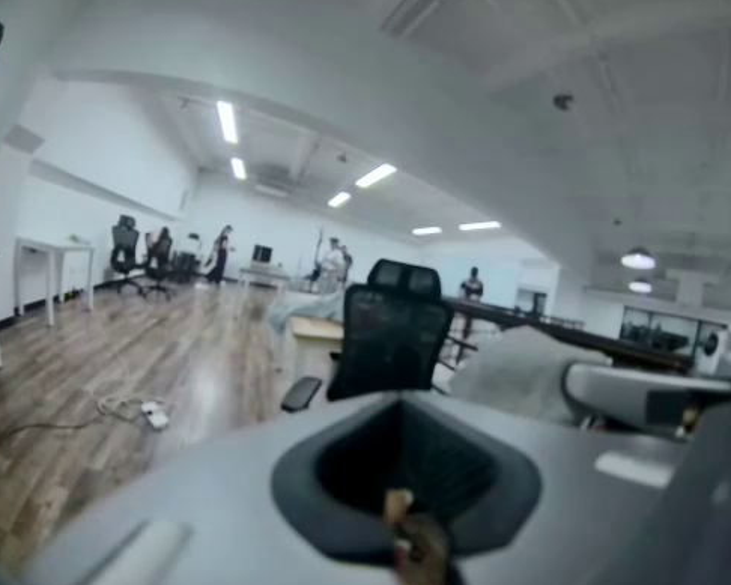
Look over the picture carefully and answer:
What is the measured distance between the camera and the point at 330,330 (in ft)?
3.677

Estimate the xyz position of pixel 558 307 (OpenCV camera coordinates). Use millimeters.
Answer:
(4614, 419, 4285)

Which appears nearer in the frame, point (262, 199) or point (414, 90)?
point (414, 90)

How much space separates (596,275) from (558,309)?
1.837 meters

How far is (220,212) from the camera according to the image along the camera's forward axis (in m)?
5.066

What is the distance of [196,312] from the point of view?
9.961 feet

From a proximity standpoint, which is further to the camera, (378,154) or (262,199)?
(262,199)

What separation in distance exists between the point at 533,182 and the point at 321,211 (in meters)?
4.752

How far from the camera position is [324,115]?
1.468 metres

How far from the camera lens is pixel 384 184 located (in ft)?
16.880

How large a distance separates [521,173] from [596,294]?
505.2cm

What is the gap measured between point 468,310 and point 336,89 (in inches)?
76.57

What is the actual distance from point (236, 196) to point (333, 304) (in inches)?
212.81

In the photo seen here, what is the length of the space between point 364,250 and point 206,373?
467.7 cm

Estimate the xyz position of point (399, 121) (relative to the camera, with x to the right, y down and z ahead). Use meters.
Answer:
(0.268, -1.547, 1.706)

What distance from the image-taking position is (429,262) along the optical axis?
624.1 centimetres

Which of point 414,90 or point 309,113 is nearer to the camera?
point 309,113

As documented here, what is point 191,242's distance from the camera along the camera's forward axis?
4.888 metres

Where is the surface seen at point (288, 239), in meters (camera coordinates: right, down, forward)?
(-1.993, -1.326, 5.610)

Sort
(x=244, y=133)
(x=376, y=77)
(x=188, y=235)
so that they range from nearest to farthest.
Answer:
(x=376, y=77) < (x=244, y=133) < (x=188, y=235)

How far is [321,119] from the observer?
147.0 cm

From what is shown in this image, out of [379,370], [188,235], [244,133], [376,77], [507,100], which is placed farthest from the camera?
[188,235]

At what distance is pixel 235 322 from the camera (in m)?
3.052
